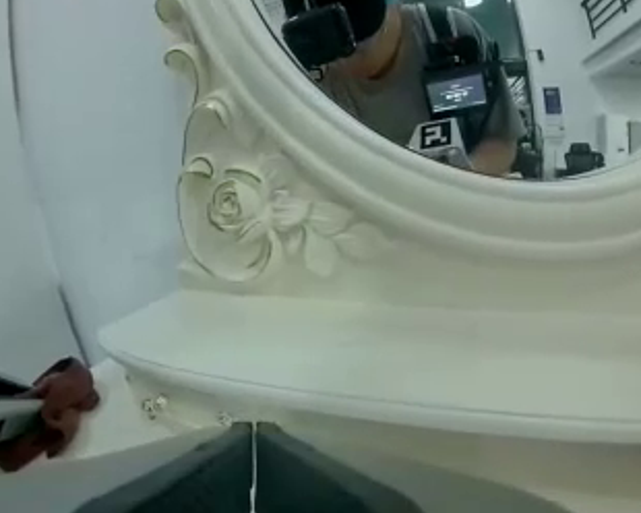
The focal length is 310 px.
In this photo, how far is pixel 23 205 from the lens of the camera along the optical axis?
48.9cm

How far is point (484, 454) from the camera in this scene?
0.671 feet

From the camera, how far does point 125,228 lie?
1.378 feet

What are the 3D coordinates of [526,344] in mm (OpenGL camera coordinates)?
(137, -55, -191)

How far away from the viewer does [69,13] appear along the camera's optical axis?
34.0 centimetres

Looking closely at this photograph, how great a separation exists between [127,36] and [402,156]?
1.290ft

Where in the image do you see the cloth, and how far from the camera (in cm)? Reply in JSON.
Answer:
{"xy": [60, 398], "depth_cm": 23.2}

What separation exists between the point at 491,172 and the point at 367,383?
0.172m

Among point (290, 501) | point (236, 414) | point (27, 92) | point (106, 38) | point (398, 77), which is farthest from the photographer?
point (27, 92)

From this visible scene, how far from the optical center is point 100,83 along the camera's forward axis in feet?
1.175

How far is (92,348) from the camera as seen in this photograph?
0.591 m

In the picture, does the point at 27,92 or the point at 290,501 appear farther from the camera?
the point at 27,92

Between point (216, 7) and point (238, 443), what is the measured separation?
0.315 m

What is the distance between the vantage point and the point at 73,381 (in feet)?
0.826

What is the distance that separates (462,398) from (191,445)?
0.134 meters

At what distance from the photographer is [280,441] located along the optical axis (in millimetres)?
89

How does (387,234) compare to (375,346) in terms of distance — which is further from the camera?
(387,234)

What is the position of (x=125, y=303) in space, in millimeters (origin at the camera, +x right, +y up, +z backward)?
(-341, -82, -475)
